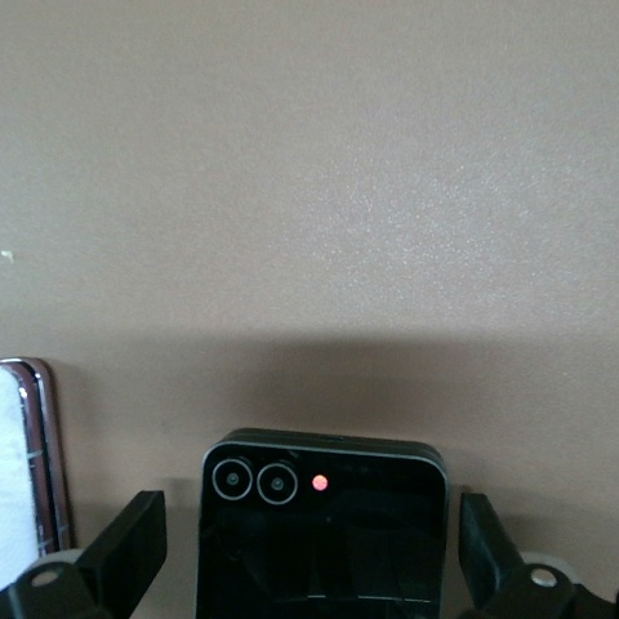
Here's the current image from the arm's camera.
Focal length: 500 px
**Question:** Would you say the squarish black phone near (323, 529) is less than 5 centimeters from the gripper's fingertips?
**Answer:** Yep

